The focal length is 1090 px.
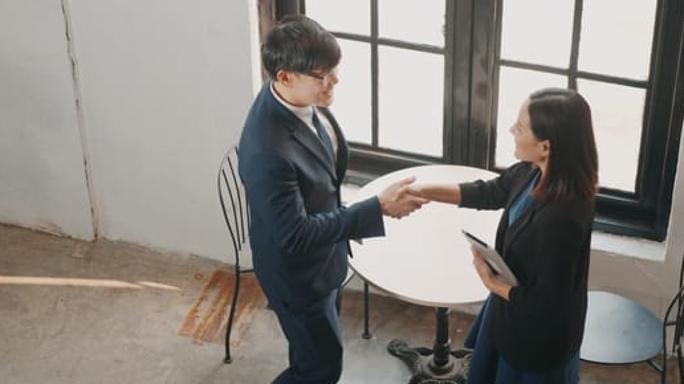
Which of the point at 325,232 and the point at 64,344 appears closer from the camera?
the point at 325,232

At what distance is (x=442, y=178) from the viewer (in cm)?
430

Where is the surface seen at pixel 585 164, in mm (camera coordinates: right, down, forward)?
(712, -79, 3174)

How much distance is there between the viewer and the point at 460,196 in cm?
379

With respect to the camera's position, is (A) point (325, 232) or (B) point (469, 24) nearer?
(A) point (325, 232)

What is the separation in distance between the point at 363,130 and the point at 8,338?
1.83 metres

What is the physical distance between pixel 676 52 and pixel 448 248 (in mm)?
1141

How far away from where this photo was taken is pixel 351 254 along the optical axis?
13.0ft

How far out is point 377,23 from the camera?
4.55 metres

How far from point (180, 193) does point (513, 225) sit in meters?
2.25

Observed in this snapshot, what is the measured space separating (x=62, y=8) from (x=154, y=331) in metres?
1.50

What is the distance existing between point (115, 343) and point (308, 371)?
4.23 ft

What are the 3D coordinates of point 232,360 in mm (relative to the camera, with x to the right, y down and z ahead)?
(-470, 727, 4705)

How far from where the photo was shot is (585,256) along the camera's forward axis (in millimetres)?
3318

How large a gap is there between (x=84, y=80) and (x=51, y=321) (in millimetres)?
1112

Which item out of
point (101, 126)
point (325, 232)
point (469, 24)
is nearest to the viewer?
point (325, 232)

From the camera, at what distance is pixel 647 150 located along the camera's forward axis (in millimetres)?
4312

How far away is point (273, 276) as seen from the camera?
3696mm

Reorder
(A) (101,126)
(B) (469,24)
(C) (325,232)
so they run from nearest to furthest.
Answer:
(C) (325,232) → (B) (469,24) → (A) (101,126)

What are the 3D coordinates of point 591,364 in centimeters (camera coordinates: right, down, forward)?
(107, 74, 463)

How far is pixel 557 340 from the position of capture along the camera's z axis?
3.43 meters

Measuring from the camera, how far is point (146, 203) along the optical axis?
17.4ft
